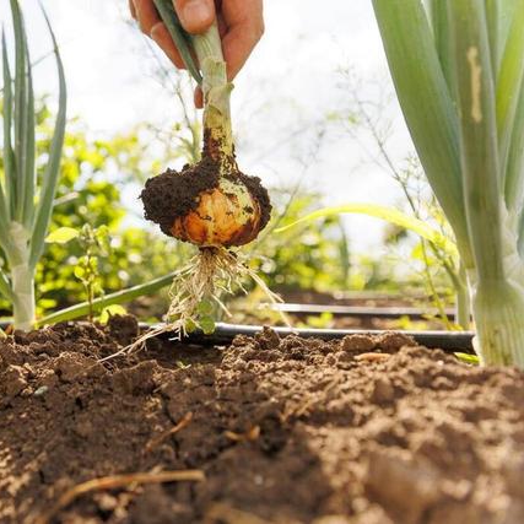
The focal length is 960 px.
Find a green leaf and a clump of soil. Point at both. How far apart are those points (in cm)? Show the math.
Green leaf: at (385, 216), depth: about 60.7 cm
Clump of soil: at (189, 189), depth: about 58.4 cm
Gap across the image: about 12.7 cm
Depth gap = 60.7 - 58.4 = 2.3 cm
Distance = sqrt(gap across the image^2 + depth gap^2) = sqrt(12.7^2 + 2.3^2) = 12.9 cm
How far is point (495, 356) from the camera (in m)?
0.50
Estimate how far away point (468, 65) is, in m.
0.47
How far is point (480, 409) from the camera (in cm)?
43.8
